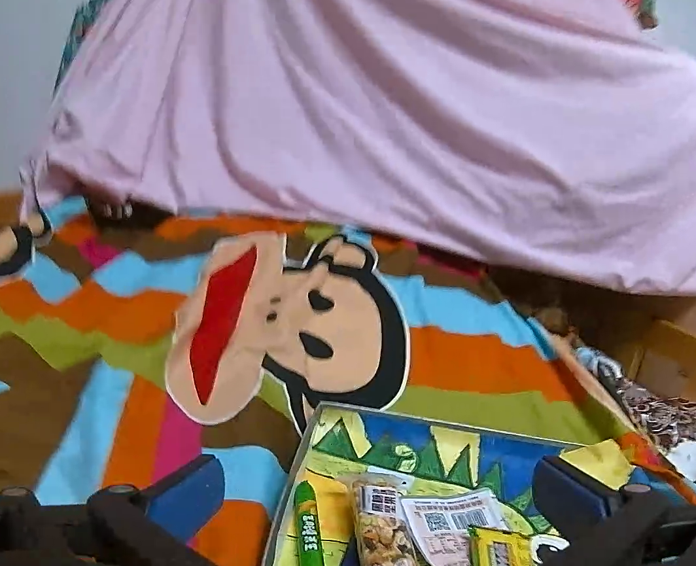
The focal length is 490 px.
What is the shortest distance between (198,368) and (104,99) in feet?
1.86

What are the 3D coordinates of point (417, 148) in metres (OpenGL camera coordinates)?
(0.112, 0.223, -0.776)

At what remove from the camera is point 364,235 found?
736 mm

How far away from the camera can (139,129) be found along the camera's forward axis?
2.563 ft

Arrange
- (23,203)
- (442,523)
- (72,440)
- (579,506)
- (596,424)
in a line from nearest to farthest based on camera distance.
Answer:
(579,506) < (72,440) < (442,523) < (596,424) < (23,203)

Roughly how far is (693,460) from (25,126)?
4.768 ft

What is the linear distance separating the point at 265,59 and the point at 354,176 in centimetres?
30.7

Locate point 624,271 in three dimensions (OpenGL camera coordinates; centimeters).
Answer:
(45.4, 2.9, -71.0)

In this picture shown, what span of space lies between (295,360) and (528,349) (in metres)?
0.32

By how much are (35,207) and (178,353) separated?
435 millimetres

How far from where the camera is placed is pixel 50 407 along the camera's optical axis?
0.32 m

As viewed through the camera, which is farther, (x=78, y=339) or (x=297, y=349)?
(x=297, y=349)

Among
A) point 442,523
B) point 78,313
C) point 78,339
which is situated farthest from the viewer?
point 78,313

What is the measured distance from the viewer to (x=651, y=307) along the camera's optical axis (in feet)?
2.52

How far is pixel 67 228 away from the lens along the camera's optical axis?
2.247 ft

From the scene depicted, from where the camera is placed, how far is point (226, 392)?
453mm

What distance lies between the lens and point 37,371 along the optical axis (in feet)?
1.15

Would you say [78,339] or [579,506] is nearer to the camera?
[579,506]

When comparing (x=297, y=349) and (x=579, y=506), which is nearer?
(x=579, y=506)

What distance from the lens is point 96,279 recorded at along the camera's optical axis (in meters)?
0.54

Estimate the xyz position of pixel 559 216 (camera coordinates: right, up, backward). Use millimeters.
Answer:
(335, 114, -721)

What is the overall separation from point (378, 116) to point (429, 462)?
576 mm

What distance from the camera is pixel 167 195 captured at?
0.78 meters
